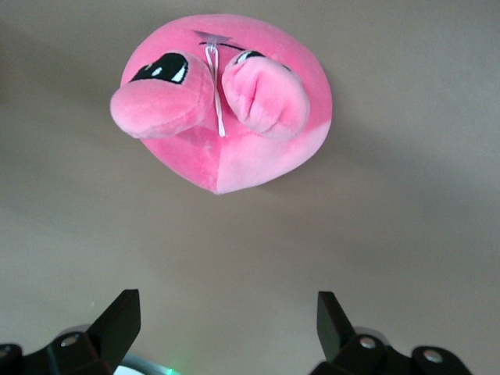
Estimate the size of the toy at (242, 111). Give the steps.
Actual size ≈ 15.8 cm
Endpoints: (146, 39), (306, 159)
Size in pixels = √((306 - 146)² + (159 - 39)²) = 200 px
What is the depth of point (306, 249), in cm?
41.1
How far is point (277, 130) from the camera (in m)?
0.17
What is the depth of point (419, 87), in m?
0.31
